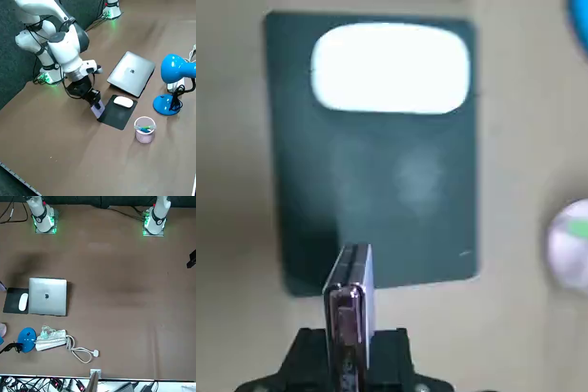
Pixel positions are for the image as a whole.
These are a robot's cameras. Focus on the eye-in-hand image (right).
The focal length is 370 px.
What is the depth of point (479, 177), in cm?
30.7
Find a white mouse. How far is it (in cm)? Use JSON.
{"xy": [389, 69], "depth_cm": 25.4}
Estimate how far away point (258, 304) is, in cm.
28.3
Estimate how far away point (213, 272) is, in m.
0.27
